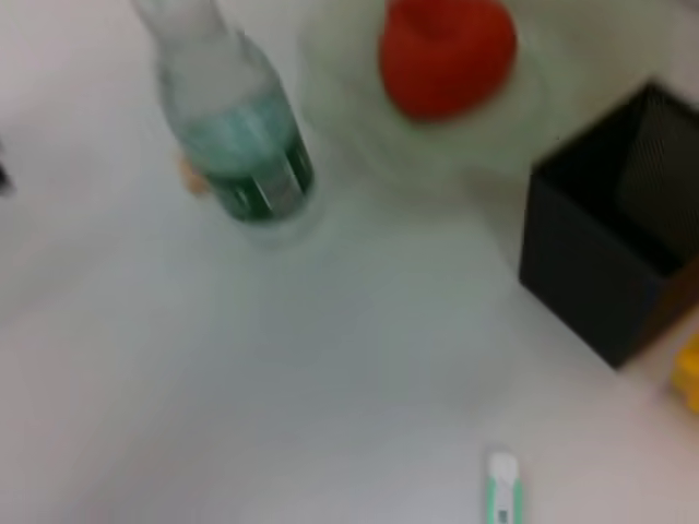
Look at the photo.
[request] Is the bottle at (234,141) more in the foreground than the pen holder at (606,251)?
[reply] No.
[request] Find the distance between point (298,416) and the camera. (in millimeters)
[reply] 341 millimeters.
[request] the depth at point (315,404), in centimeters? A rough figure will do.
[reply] 34 centimeters.
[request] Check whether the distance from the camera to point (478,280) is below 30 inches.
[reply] Yes.
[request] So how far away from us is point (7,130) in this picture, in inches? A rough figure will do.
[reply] 19 inches.
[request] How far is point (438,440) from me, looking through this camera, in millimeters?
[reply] 325 millimeters.
